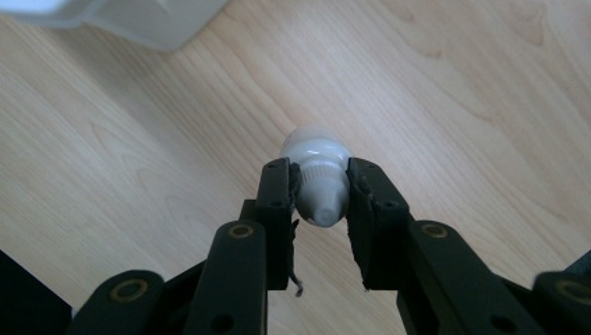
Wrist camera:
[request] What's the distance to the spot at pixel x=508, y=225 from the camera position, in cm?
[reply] 24.8 cm
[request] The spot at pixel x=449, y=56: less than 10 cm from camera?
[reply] No
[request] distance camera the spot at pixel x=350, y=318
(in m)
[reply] 0.258 m
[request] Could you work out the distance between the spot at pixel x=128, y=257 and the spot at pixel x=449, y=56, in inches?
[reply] 11.4 in
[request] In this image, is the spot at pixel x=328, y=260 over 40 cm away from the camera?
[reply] No
